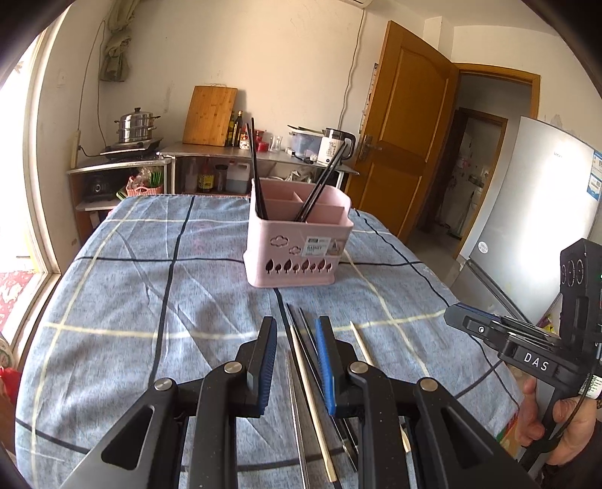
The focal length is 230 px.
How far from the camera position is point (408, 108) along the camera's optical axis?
1.24 meters

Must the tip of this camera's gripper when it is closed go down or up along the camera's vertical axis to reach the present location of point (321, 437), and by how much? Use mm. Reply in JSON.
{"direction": "down", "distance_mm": 135}

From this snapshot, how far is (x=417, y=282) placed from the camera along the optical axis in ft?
1.45

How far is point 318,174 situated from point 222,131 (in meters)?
0.81

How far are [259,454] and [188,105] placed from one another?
1.80 meters

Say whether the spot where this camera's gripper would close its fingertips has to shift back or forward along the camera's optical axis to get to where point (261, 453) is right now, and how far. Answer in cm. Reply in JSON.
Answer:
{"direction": "forward", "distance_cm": 2.5}

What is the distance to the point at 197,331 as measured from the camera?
251 millimetres

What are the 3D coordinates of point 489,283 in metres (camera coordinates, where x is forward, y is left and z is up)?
(0.757, -0.837, -0.089)

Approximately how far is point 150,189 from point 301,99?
1208 millimetres

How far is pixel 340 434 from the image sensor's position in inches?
7.22

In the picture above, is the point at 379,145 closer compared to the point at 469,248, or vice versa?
the point at 379,145

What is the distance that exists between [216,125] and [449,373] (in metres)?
1.70

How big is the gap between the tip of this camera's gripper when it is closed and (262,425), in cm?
13.4

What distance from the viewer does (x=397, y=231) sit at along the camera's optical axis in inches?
75.08

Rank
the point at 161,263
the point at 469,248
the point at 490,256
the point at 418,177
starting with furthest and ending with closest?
the point at 469,248, the point at 418,177, the point at 490,256, the point at 161,263

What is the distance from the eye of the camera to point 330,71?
50.42 inches

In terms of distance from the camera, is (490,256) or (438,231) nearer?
(490,256)

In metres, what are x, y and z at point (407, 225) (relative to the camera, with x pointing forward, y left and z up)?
(1.899, -0.981, 0.337)

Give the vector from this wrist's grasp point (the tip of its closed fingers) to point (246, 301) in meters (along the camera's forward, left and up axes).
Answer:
(0.181, 0.072, -0.017)

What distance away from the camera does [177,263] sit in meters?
0.34

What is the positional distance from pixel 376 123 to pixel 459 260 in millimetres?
2142

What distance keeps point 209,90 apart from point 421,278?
164.9cm

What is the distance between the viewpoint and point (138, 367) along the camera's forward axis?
0.620 feet

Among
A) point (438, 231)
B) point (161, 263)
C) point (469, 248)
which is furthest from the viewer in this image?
point (438, 231)

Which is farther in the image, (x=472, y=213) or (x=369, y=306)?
(x=472, y=213)

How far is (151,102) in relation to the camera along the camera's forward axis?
107.5 cm

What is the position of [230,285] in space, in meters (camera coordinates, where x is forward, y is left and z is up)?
(0.331, 0.100, -0.033)
